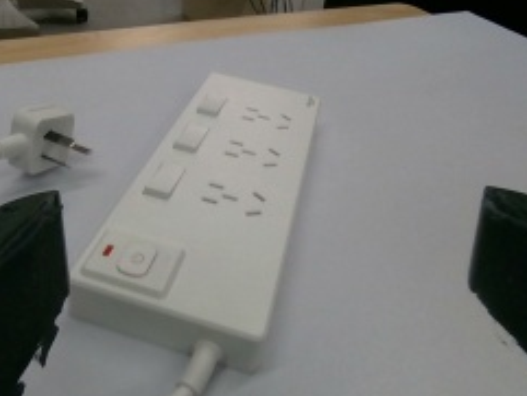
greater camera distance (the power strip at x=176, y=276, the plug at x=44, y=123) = The plug
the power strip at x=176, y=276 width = 8.5 centimetres
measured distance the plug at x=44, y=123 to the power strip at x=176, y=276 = 12.0 centimetres
